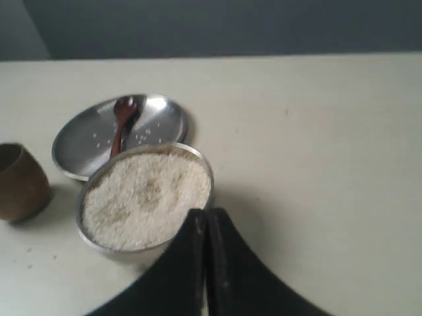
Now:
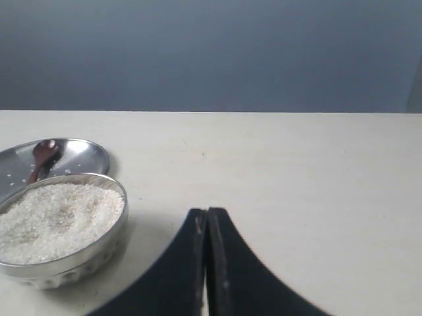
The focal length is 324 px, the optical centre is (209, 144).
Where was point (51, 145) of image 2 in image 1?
[129, 103]
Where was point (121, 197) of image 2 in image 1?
[206, 172]
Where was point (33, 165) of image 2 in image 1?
[115, 124]
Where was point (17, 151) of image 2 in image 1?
[98, 110]
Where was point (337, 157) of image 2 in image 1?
out of view
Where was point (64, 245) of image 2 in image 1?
[156, 228]
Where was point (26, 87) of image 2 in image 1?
[98, 33]
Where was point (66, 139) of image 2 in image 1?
[144, 96]
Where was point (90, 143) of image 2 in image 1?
[167, 100]
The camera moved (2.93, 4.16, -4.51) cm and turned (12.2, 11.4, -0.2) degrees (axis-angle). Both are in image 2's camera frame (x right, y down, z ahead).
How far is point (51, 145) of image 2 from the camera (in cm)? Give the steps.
Same point in image 1: (129, 103)
Lens distortion: small
With the camera's turn undone = (129, 103) rotated by (-12.2, -11.4, 0.2) degrees = (56, 172)
Disparity in y = 172 - 145 = 27 px
Pixels from centre = 172 - 144 = 28 px
Depth = (focal length · move down - pixels from centre · move ahead) / disparity = (324 · 4.16 - 28 · (-4.51)) / 27 = (1347.84 - (-126.28)) / 27 = 1474.12 / 27 = 54.6 cm
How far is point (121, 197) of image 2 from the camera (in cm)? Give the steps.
Same point in image 1: (206, 172)
Lens distortion: small
With the camera's turn undone = (206, 172) rotated by (-12.2, -11.4, 0.2) degrees = (138, 246)
Disparity in y = 246 - 197 = 49 px
Pixels from centre = 246 - 144 = 102 px
Depth = (focal length · move down - pixels from centre · move ahead) / disparity = (324 · 4.16 - 102 · (-4.51)) / 49 = (1347.84 - (-460.02)) / 49 = 1807.86 / 49 = 36.9 cm
